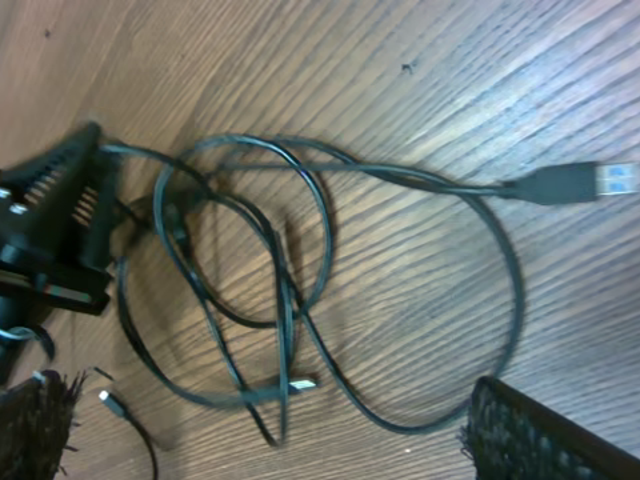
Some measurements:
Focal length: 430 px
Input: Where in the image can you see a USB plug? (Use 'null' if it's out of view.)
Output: (600, 176)
